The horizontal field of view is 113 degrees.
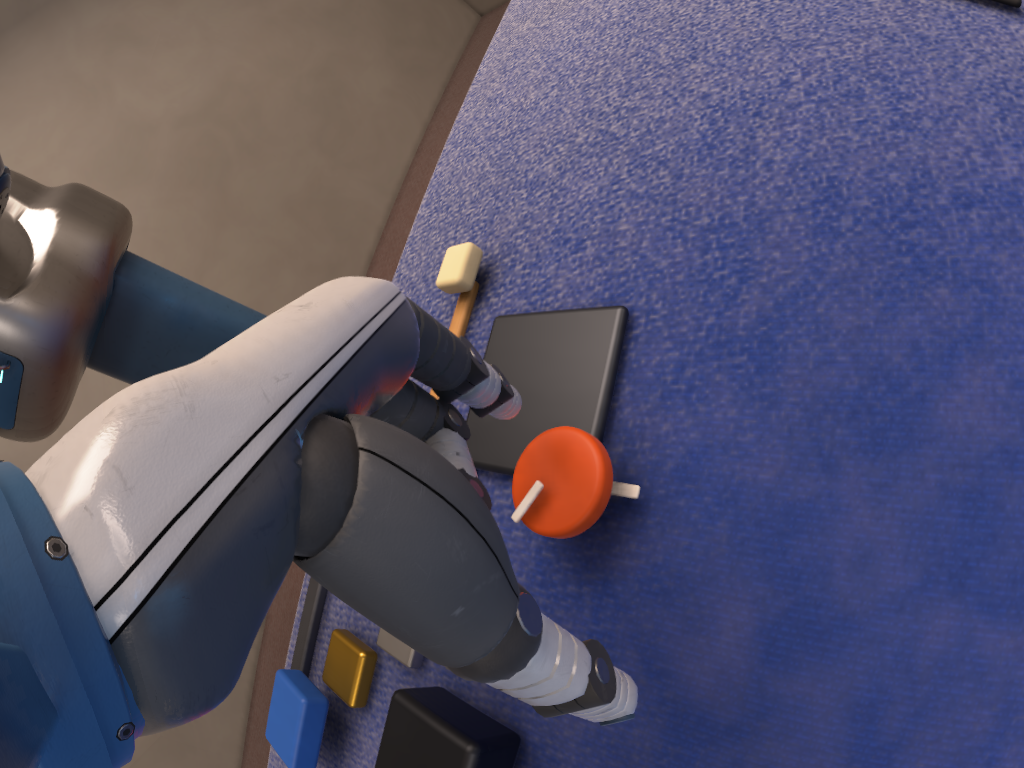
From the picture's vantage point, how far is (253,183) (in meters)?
1.956

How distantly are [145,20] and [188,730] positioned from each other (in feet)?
10.356

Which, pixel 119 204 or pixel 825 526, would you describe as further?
pixel 119 204

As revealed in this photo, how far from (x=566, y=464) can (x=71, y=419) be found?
2.038 meters

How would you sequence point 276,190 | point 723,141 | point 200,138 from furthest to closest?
point 276,190 → point 200,138 → point 723,141

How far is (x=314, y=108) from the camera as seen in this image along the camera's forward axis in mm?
2126

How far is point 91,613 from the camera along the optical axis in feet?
0.169

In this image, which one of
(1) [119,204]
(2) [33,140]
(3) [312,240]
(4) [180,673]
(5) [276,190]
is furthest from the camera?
(3) [312,240]

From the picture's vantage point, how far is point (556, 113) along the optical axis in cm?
50.6

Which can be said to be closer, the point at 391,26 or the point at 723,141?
the point at 723,141

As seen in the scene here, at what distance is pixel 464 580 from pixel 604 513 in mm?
222

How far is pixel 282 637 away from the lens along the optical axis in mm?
1888

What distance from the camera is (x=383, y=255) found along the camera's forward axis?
92.56 inches

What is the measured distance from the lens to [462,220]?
54.8 centimetres

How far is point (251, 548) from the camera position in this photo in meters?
0.076

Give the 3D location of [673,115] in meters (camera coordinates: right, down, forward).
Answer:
(0.139, -0.231, 0.392)

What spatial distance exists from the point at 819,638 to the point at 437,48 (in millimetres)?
3267

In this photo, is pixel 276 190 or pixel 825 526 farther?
pixel 276 190

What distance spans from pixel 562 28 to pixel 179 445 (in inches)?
27.75

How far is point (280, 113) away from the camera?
200.5 centimetres

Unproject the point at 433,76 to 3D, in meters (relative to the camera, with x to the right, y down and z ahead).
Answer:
(-0.453, -1.773, 2.621)

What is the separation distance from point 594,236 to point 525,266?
0.236 ft

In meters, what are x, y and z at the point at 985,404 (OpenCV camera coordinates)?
(0.236, 0.010, 0.184)
